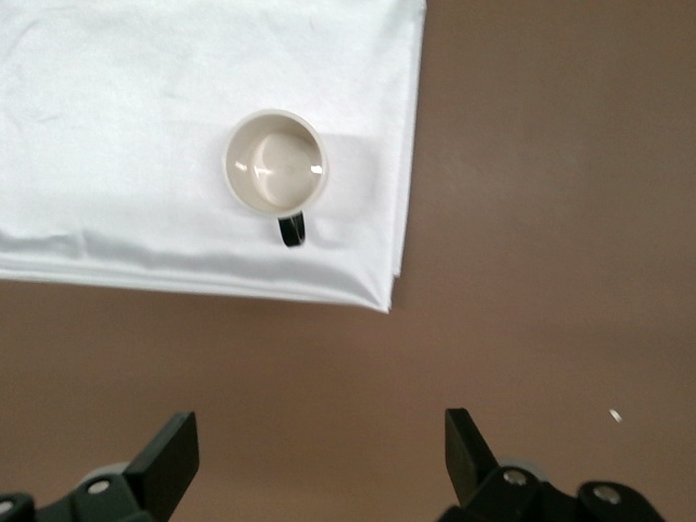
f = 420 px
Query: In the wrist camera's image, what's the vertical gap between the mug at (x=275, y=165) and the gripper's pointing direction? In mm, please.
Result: For the arm to point straight at the mug at (x=275, y=165), its up/down shift in the gripper's own frame is 130 millimeters up.
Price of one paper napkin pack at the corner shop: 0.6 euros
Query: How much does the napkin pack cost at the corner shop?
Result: It costs 0.6 euros.
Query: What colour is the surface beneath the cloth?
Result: Brown
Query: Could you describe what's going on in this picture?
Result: A camera looks down on a brown surface partly covered by a folded white cloth, with an empty mug standing on the cloth. Two dark gripper fingers reach in from the bottom edge, and a tiny pale speck lies off to the right.
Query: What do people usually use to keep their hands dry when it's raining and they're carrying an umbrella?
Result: Waterproof gloves
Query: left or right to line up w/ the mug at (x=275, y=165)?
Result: Horizontally, the mug at (x=275, y=165) is offset from the gripper to the left.
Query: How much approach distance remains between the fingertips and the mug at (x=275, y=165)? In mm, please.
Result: The approach-axis offset between the TCP and the mug at (x=275, y=165) is 314 millimeters.
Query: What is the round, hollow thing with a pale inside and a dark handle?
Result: It's a mug.
